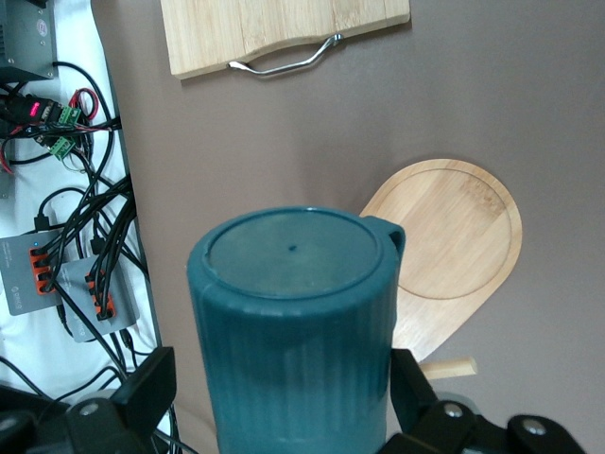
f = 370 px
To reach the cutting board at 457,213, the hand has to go right.
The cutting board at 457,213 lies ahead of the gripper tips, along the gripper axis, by 0.17 metres.
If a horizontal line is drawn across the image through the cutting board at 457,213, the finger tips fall below it.
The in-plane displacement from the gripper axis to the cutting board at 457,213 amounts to 0.15 metres right and 0.06 metres up.
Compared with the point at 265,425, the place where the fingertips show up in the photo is higher.
